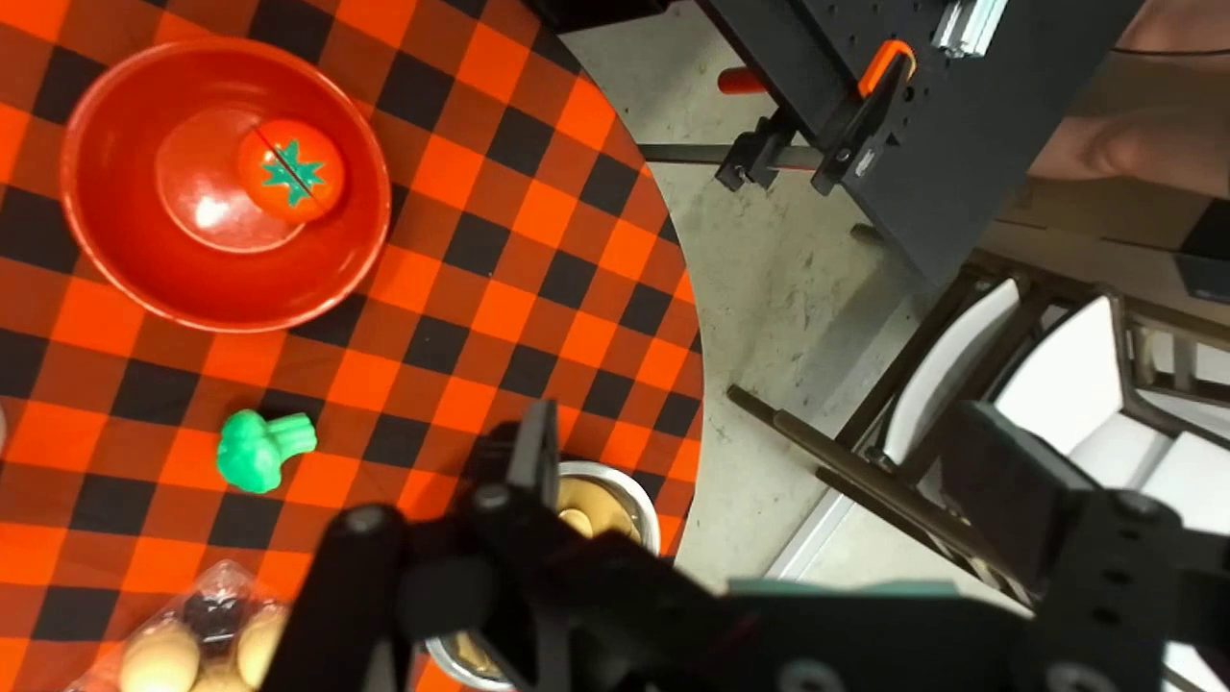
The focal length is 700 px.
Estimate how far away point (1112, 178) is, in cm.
144.3
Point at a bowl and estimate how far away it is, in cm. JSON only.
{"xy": [228, 270], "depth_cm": 44.4}
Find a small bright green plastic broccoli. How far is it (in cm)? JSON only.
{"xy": [258, 445], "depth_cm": 44.3}
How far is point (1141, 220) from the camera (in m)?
1.365
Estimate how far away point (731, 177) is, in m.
0.531
